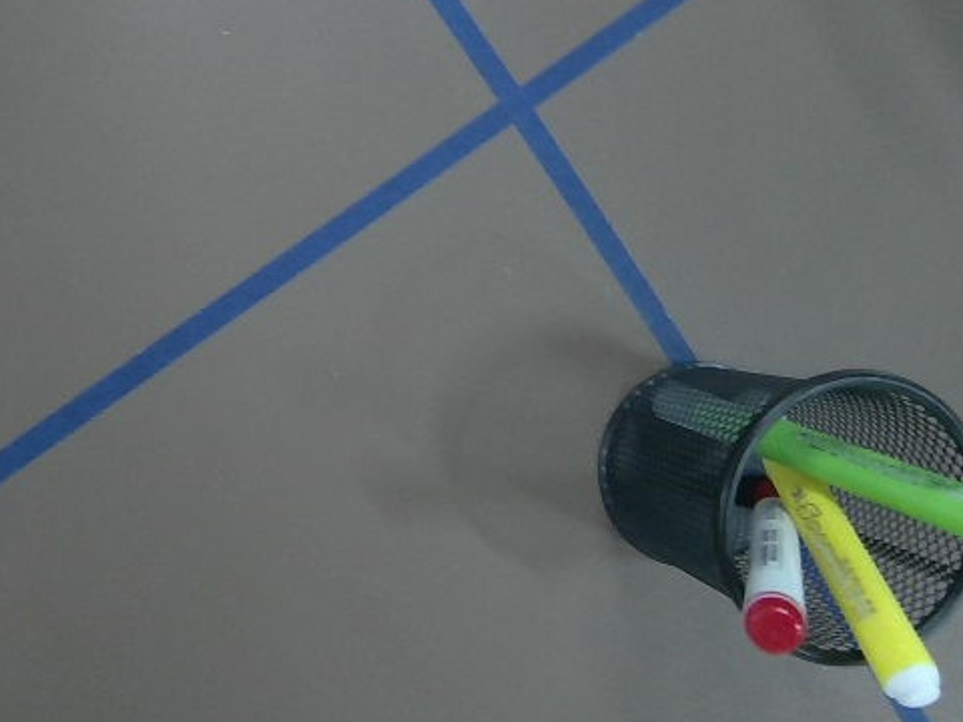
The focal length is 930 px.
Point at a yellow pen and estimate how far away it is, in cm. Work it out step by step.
Pixel: (901, 664)
Opposite edges: (832, 591), (876, 566)
Size in the image = sqrt((876 - 832)^2 + (591 - 566)^2) = 51 px
True size: about 1.5 cm
Distance = focal length * true size / size in the image = 930 * 1.5 / 51 = 27.4 cm
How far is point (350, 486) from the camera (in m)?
0.359
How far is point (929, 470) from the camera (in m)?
0.308
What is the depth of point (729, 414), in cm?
30.6
